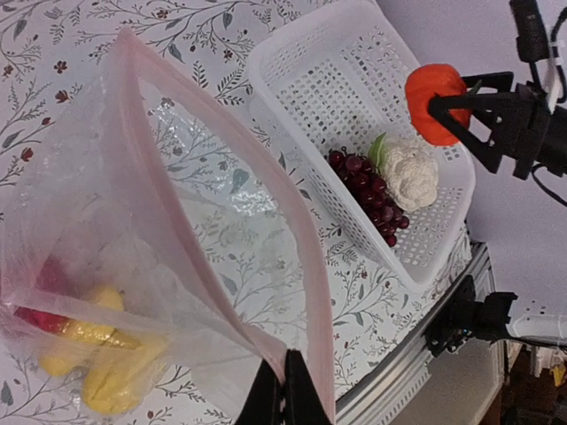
[request] Identify the one closer to the camera: the surface at (x=182, y=28) or the surface at (x=32, y=258).
[reply] The surface at (x=32, y=258).
[request] In three-dimensional space, how far apart are the surface at (x=386, y=182) and the surface at (x=287, y=330)?
[reply] ~243 mm.
[request] What's the as-the-crow-flies distance from the surface at (x=385, y=74) to the surface at (x=182, y=28)?
[reply] ~307 mm.
[request] I need the actual distance from the surface at (x=292, y=382) to the surface at (x=32, y=258), not the on-screen one.
[reply] ~352 mm.
[request] Which of the two, the surface at (x=287, y=330) or the surface at (x=386, y=182), is further from the camera?
[reply] The surface at (x=386, y=182).
[request] Compared with the surface at (x=532, y=335), is the surface at (x=292, y=382) farther from the camera? Write 1 for yes and 0 for no.
[reply] 0
